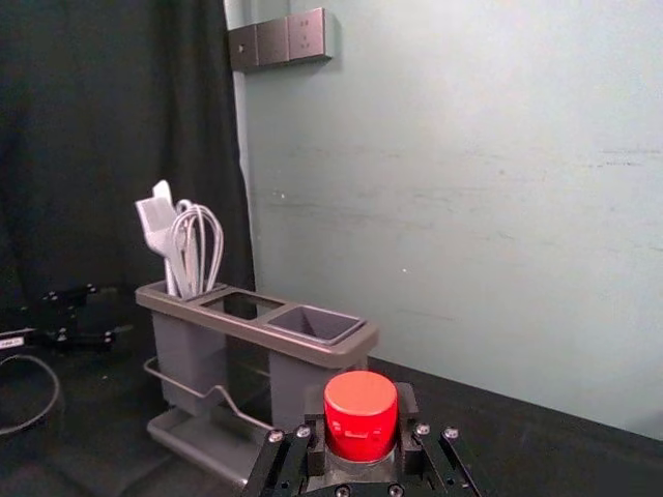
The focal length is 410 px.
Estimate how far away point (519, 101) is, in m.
0.666
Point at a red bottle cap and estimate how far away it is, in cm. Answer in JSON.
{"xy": [359, 398], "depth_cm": 14.0}
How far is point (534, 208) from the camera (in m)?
0.690
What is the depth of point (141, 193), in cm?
89.4
